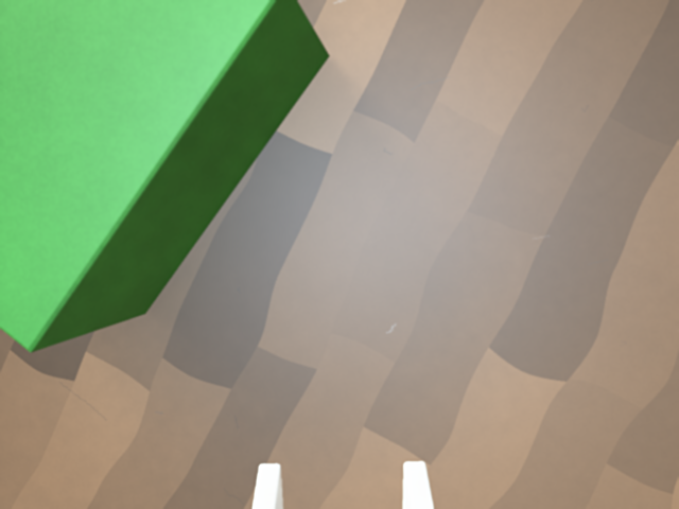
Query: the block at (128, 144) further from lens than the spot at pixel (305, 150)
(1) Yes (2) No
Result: 2
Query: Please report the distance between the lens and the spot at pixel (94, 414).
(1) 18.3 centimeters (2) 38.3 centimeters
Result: 1
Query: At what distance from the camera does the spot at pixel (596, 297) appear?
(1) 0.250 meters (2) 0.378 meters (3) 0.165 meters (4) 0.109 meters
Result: 3
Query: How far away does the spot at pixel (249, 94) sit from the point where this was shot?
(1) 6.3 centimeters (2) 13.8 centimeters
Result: 2
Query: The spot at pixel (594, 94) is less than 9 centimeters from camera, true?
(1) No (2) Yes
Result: 1
